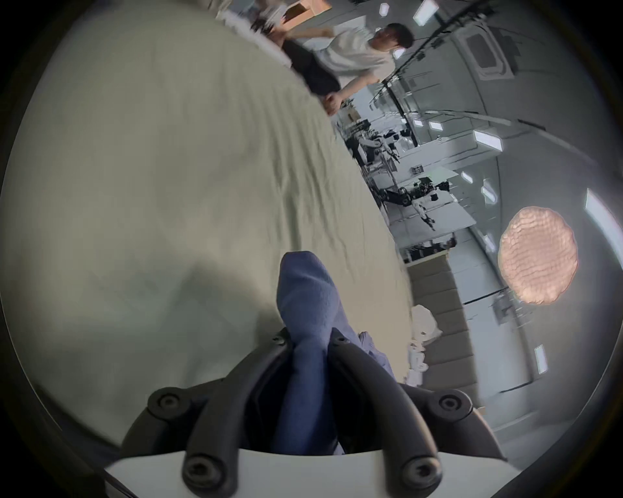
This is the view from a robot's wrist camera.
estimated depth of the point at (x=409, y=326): 0.82 m.
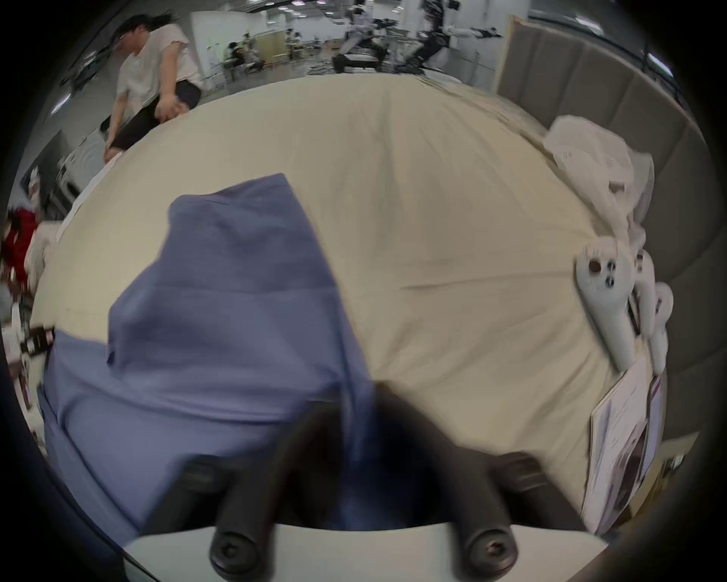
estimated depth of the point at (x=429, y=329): 0.11 m.
